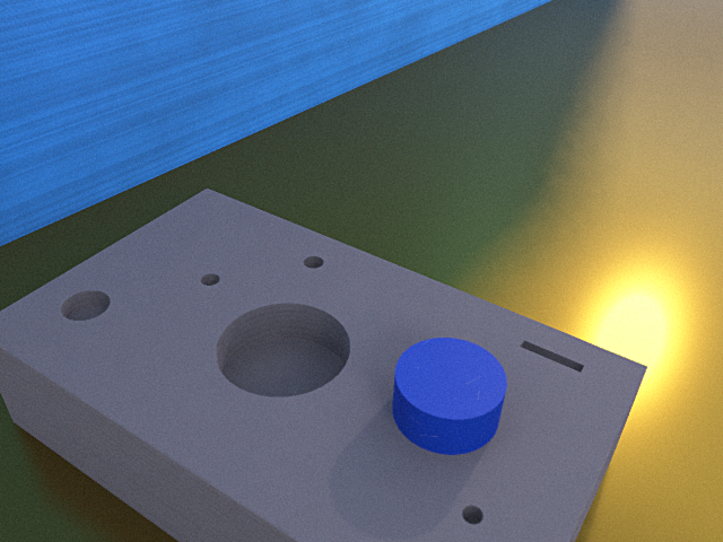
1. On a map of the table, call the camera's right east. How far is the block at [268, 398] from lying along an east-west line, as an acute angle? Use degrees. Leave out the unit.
33
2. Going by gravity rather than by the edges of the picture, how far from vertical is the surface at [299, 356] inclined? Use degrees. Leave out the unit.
90
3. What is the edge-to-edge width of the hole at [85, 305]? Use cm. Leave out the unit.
1.8
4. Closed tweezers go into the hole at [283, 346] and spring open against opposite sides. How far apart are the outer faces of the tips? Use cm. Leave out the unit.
4.8
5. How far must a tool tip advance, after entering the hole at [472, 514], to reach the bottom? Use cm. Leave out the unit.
0.6
